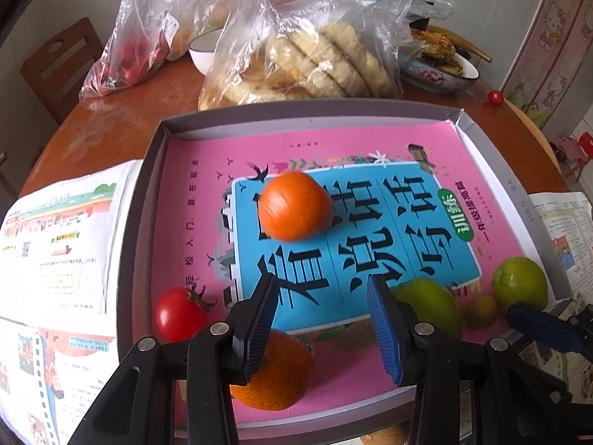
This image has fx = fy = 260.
Reading the photo right to left like a line of Arabic text, do you come to the shallow grey box lid after or before the photo's centre?

Before

Would sliding the shallow grey box lid a little rightward in the image bring it nearer to the blurred small orange at (296, 206)?

No

Which of the shallow grey box lid or the large orange at (277, 378) has the larger y coordinate if y increases upward in the image?

The shallow grey box lid

Pulling a blind down over this picture from the top, which disappears first: the shallow grey box lid or the large orange at (277, 378)?

The shallow grey box lid

